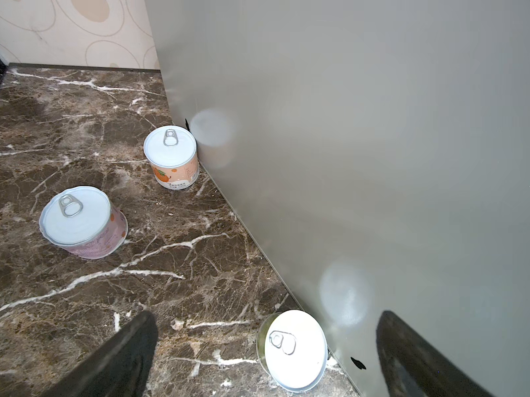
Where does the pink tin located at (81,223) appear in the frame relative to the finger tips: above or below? Above.
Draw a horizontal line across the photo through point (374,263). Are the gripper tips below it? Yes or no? Yes.
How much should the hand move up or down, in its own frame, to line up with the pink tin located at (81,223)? Down by 5.9 centimeters.
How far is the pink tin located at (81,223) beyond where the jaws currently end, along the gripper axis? 17.2 centimeters.
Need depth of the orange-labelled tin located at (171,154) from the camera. 33.5 centimeters.
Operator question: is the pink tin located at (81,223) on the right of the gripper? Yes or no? No.
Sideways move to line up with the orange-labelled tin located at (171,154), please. Left by 13.7 centimeters.
